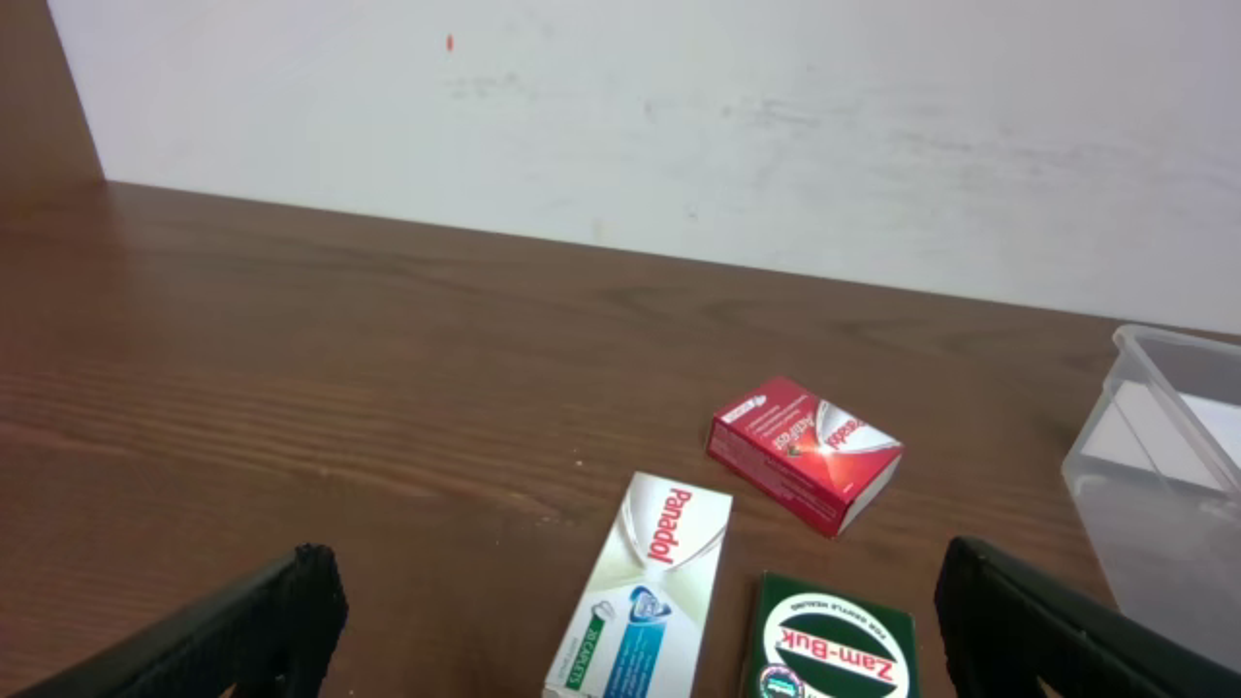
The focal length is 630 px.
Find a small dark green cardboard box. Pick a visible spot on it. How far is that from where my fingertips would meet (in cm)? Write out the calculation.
Where the fingertips would meet: pixel (618, 574), depth ≈ 9.5 cm
Small dark green cardboard box: pixel (828, 640), depth ≈ 24.9 cm
Ahead = object depth - fingertip depth = 24.9 - 9.5 = 15.4 cm
Right of the fingertips ≈ 8.2 cm
Down from the fingertips ≈ 8.1 cm
Straight-line distance = √(ahead² + right² + down²) = √(15.4² + 8.2² + 8.1²) = 19.2 cm
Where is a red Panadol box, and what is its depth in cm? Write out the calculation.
Pixel: (795, 444)
Opposite edges: (738, 402), (873, 496)
Apparent span = √((873 - 738)² + (496 - 402)²) = 165 px
Real span ≈ 8.8 cm
Depth = focal length · real span / apparent span = 630 · 8.8 / 165 = 33.6 cm
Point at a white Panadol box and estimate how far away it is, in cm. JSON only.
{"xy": [627, 658], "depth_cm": 23.1}
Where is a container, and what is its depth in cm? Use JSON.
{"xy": [1152, 475], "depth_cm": 29.9}
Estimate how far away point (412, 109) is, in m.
0.558
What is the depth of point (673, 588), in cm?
26.0
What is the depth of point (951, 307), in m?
0.587
